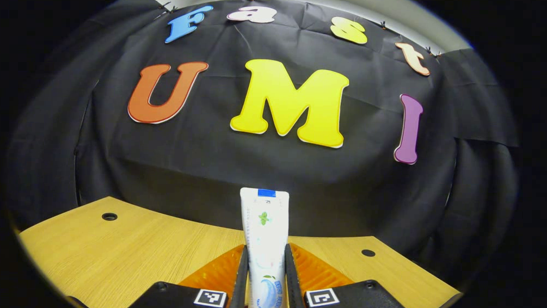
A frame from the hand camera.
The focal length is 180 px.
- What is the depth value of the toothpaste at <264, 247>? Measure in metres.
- 0.114 m
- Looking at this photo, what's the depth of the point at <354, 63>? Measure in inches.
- 21.9 in
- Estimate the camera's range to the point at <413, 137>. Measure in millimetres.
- 505 mm
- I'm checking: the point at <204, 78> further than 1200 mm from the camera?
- no
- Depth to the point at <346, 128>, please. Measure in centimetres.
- 53.8 cm
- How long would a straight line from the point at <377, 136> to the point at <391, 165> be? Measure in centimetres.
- 13.1 cm
